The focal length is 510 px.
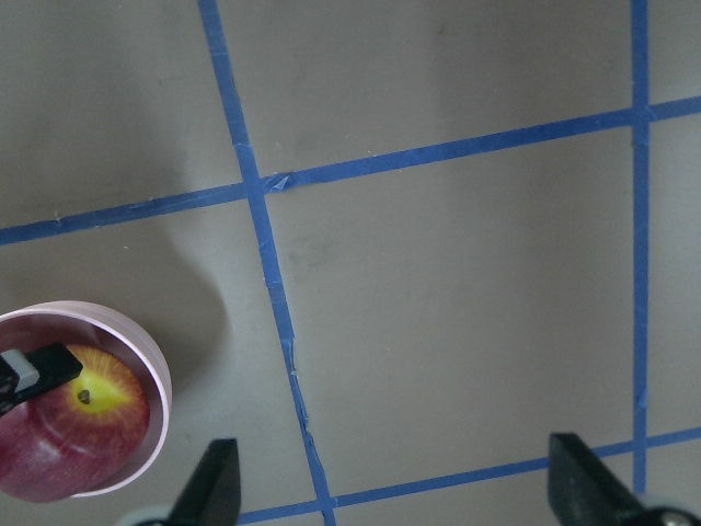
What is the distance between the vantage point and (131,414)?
0.924 ft

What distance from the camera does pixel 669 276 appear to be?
0.333m

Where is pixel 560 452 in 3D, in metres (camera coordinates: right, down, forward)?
(0.056, 0.051, 0.137)

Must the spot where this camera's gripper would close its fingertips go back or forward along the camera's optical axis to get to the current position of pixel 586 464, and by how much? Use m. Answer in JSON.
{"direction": "back", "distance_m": 0.035}

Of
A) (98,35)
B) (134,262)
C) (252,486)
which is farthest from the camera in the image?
(252,486)

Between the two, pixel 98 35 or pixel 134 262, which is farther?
pixel 134 262

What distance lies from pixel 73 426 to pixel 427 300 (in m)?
0.214

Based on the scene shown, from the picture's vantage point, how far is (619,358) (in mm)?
349

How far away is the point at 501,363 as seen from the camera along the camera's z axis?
34.5cm

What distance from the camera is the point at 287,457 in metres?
0.360

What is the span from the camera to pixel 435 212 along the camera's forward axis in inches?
12.28

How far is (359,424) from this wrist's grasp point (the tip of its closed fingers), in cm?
20.2

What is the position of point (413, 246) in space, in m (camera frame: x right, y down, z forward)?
(0.038, -0.012, 0.318)

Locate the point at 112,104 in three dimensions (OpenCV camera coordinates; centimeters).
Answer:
(-13.4, -9.0, 28.4)

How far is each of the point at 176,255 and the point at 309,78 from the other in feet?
0.434

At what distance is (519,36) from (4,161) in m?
0.301

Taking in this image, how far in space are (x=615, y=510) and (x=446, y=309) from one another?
0.731 feet

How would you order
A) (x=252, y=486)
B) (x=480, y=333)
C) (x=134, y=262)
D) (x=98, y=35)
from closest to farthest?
(x=98, y=35)
(x=134, y=262)
(x=480, y=333)
(x=252, y=486)

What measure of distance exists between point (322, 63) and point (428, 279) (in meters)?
0.144

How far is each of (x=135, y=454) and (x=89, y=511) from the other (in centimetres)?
12.1

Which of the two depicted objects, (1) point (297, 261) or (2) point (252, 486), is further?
(2) point (252, 486)

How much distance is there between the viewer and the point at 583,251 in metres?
0.324

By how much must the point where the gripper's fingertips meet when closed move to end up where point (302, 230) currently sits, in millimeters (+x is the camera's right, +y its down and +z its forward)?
(-42, -79, 151)

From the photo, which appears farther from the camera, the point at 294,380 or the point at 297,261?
the point at 294,380

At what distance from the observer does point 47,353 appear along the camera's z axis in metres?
0.258

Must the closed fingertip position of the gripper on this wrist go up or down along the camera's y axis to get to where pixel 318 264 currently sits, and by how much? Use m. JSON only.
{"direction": "up", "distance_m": 0.058}

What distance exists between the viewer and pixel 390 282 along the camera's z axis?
32.4 centimetres
